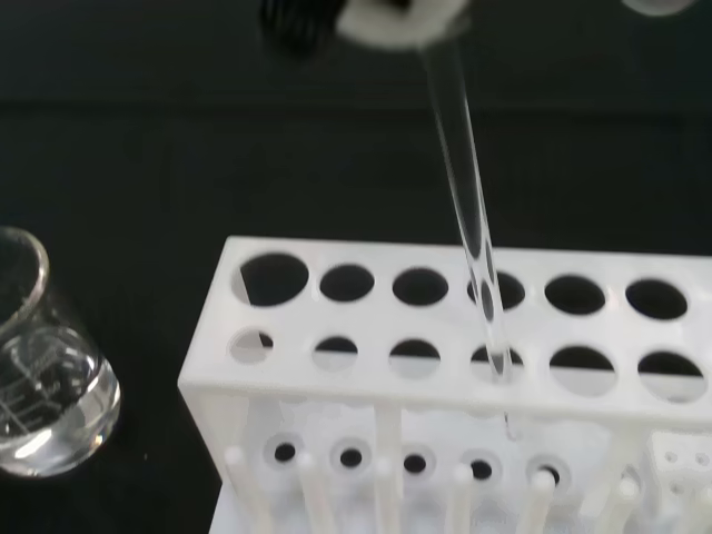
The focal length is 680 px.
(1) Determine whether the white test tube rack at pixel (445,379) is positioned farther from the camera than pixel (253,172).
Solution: no
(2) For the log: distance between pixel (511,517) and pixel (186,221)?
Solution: 252 mm
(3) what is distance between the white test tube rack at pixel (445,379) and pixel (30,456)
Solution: 190 mm
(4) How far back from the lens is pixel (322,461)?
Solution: 304 mm
